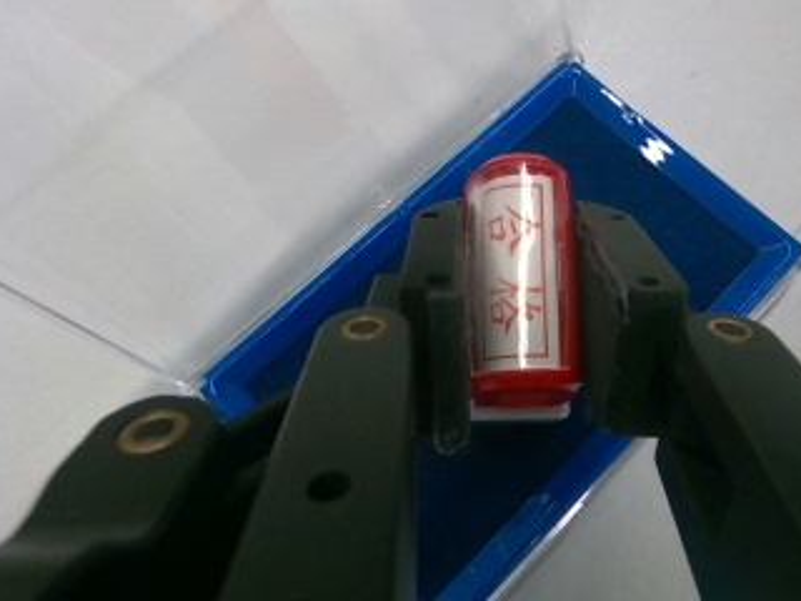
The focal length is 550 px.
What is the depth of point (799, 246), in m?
0.136
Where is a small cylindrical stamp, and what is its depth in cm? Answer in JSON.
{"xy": [519, 204], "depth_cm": 10.2}
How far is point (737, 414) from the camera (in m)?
0.064
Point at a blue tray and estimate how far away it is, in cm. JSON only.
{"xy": [501, 492], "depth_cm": 12.4}
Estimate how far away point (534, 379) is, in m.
0.097
